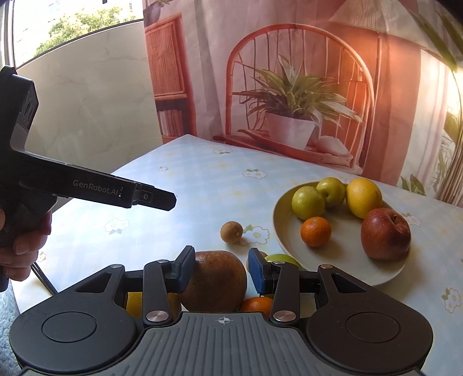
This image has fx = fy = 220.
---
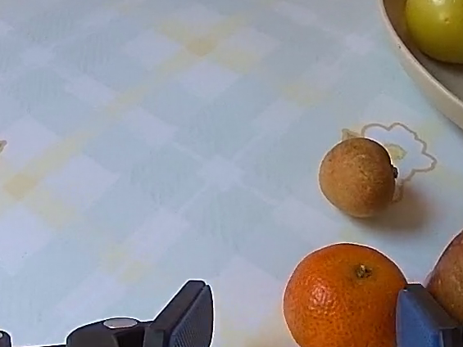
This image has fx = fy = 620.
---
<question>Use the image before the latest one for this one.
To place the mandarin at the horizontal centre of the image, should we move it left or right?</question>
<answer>Left</answer>
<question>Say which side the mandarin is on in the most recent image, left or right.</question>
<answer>Right</answer>
